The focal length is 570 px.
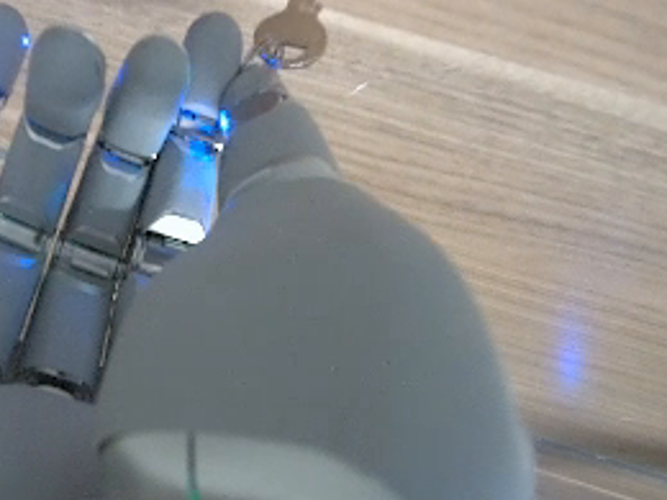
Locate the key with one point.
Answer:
(296, 21)

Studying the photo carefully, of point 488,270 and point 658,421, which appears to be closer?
point 488,270

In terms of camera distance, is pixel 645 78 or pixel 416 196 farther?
pixel 416 196

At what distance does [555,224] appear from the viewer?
281 millimetres

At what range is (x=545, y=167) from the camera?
9.79 inches

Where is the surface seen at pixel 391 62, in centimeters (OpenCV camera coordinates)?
(1.7, -5.9, 20.9)

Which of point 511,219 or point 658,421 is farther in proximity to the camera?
point 658,421

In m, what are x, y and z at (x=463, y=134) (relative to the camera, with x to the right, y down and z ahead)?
(0.044, -0.040, 0.236)

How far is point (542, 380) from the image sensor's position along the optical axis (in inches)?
17.31

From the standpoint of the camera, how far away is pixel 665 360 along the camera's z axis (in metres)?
0.382

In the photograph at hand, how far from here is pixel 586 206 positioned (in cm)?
26.7

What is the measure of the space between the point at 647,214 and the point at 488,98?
0.287ft

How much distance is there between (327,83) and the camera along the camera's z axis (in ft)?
0.718

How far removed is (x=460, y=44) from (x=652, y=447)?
420 mm

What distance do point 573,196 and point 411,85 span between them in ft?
0.278

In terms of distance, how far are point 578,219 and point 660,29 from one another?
0.095 m

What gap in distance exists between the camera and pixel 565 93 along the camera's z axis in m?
0.216

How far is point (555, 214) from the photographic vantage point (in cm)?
27.4
